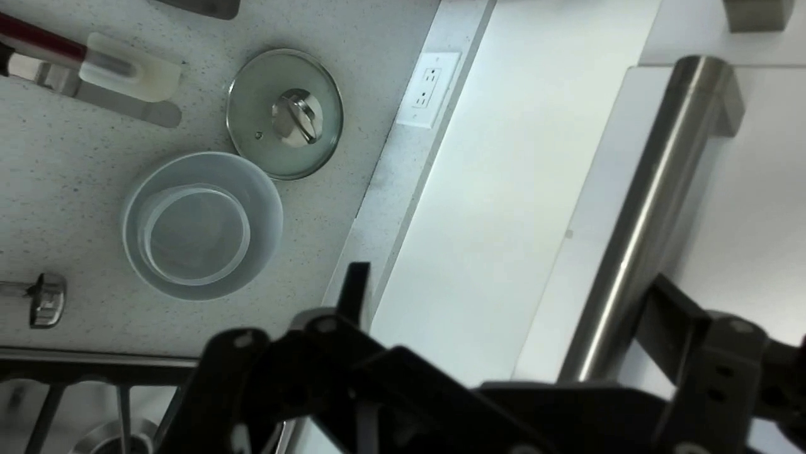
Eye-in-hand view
- far object the silver bar handle vs the smaller round dish: the smaller round dish
- the translucent bowl breadth: 183 millimetres
- true distance the silver bar handle at (636, 232) to the smaller round dish at (199, 232): 519 millimetres
- the table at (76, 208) distance from lens: 496 millimetres
